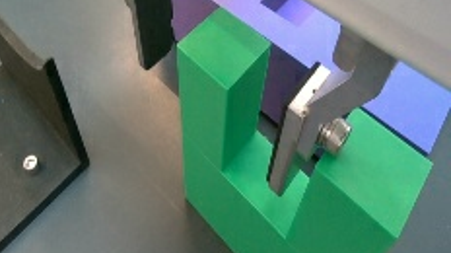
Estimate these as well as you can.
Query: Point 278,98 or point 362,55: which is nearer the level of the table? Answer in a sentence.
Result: Point 278,98 is lower.
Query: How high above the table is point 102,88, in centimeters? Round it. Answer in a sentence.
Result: Its height is 0 cm.
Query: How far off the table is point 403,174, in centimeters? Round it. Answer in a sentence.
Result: It's 10 cm up.
